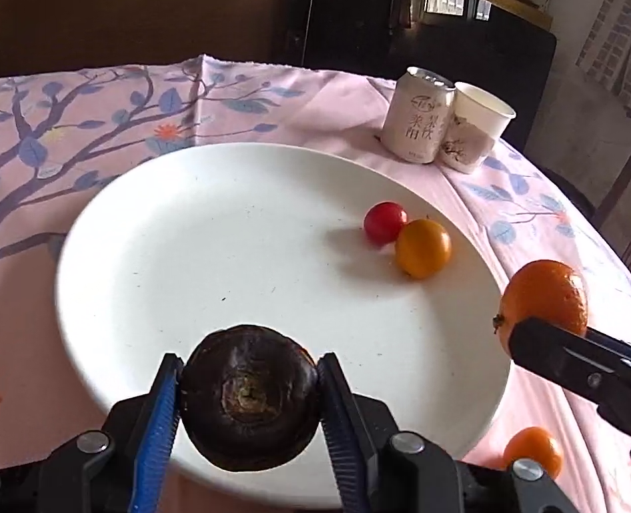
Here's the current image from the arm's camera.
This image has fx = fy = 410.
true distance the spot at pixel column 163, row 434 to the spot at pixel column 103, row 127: 337 mm
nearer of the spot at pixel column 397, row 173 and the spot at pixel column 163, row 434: the spot at pixel column 163, row 434
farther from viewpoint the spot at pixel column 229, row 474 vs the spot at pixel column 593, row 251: the spot at pixel column 593, row 251
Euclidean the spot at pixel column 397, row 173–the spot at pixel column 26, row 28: 973 mm
